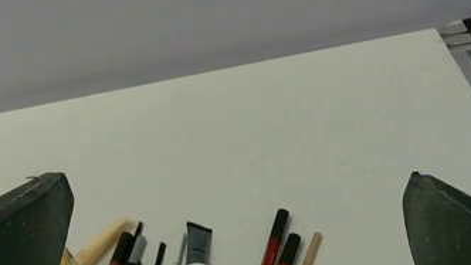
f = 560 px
Query: Does a leftward translation of the gripper move it away from the black tube @ column 197, row 243?
Result: No.
Query: Would the fingertips overshoot the level of the black tube @ column 197, row 243 were the gripper moved 14 in forward along its axis?
Result: Yes.
